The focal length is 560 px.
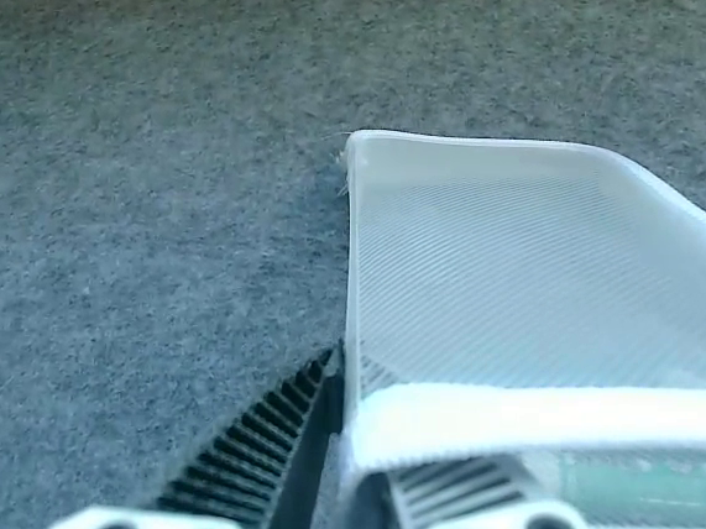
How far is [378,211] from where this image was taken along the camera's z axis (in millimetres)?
252

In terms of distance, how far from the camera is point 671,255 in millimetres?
235

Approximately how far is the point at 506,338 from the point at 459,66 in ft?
0.605

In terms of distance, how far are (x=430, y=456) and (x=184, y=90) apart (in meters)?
0.308

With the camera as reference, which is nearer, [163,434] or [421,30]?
[163,434]

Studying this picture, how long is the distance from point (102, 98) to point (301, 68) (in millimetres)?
124

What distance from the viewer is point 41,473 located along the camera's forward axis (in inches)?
8.72

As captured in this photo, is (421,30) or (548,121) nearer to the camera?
(548,121)

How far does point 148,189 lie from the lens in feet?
0.986

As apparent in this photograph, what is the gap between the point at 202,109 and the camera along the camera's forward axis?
13.04 inches

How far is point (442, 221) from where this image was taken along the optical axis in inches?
9.67

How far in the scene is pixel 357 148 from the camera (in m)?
0.267

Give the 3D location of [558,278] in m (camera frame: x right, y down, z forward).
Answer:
(0.083, 0.006, 0.225)

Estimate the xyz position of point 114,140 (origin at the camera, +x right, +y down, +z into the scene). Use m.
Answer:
(-0.137, -0.071, 0.325)

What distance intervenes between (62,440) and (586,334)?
0.694ft

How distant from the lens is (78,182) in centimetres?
31.0
